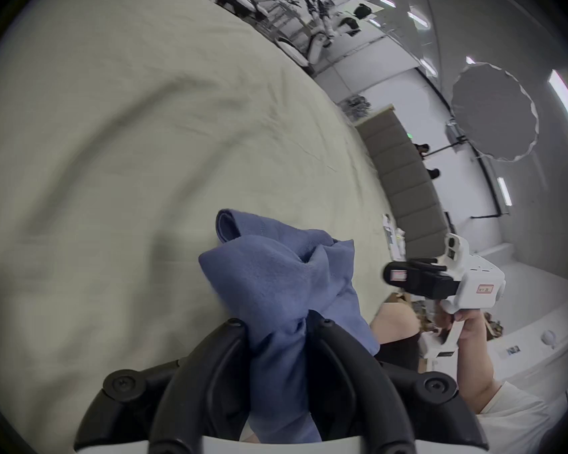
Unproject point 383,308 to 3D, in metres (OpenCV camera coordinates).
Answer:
(0.261, 0.214, 0.426)

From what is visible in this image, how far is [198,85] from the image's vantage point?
0.614 ft

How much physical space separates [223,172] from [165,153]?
0.208ft

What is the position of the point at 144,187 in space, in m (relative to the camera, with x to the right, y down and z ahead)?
(-0.105, -0.030, 0.117)

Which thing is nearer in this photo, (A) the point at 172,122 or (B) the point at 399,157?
(A) the point at 172,122

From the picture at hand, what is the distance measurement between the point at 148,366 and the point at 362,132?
5.323 feet

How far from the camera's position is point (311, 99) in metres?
0.606

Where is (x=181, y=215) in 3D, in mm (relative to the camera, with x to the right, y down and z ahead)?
(-81, -9, 136)

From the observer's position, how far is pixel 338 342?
0.070 m

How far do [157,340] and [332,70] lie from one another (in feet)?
12.718

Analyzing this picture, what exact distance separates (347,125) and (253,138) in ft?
3.422

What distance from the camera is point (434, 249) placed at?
948mm

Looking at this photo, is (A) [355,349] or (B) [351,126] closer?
(A) [355,349]

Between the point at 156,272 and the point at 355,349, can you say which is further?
the point at 156,272

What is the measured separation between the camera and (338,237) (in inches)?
13.64

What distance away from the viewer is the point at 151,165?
0.408 ft

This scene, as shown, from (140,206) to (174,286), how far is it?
6.3 cm

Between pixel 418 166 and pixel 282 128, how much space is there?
116.4 centimetres

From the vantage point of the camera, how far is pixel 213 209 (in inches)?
6.41

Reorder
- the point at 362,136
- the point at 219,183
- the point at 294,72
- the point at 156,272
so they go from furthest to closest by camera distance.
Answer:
the point at 362,136
the point at 294,72
the point at 219,183
the point at 156,272

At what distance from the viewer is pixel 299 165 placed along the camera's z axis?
12.58 inches

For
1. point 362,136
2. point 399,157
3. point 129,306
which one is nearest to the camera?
point 129,306

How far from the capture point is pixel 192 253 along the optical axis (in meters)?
0.135
